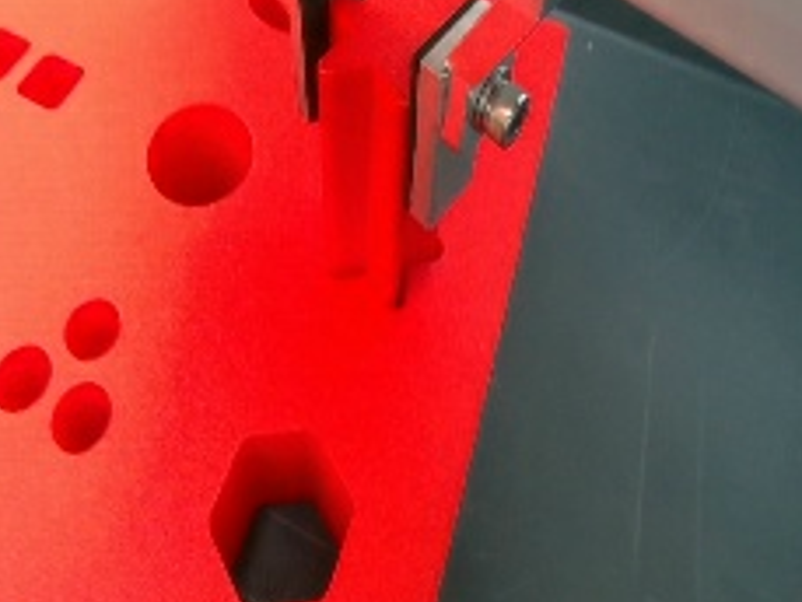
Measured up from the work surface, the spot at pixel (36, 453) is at 5 cm.
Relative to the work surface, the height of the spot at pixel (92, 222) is 5 cm.
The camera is 19 cm above the work surface.
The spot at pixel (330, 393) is 5 cm above the work surface.
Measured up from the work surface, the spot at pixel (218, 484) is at 5 cm.
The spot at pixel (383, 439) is 5 cm above the work surface.
